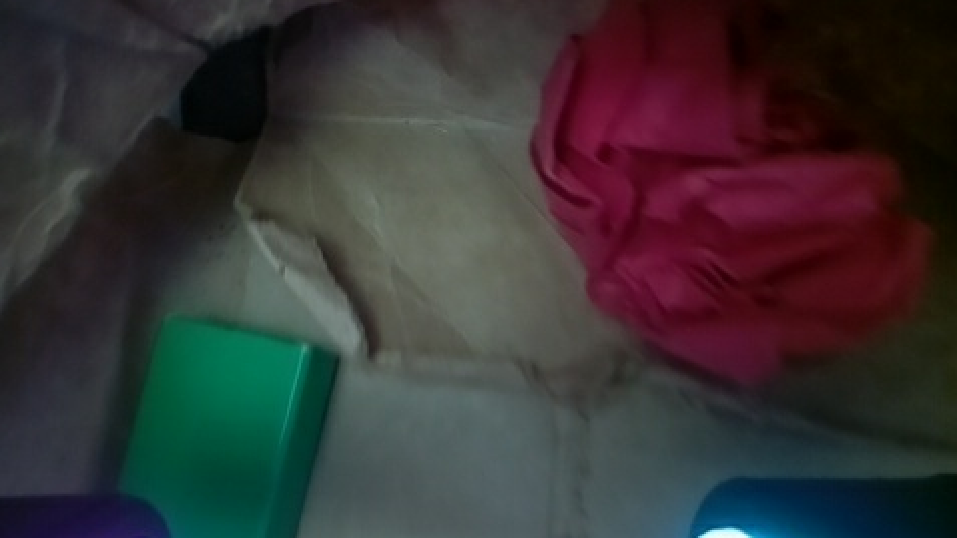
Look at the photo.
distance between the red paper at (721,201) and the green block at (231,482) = 9 centimeters
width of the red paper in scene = 6 centimeters
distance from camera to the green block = 11 centimeters
